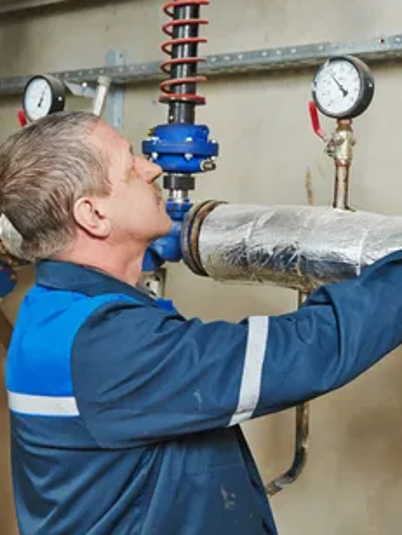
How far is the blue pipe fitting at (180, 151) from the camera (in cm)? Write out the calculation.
Opposite edges: (142, 148), (218, 148)
True span ≈ 13.1 cm
Span in pixels = 218 - 142 = 76 px
Focal length ≈ 880 px
Distance from the camera = focal length * true span / span in pixels = 880 * 13.1 / 76 = 151.7 cm
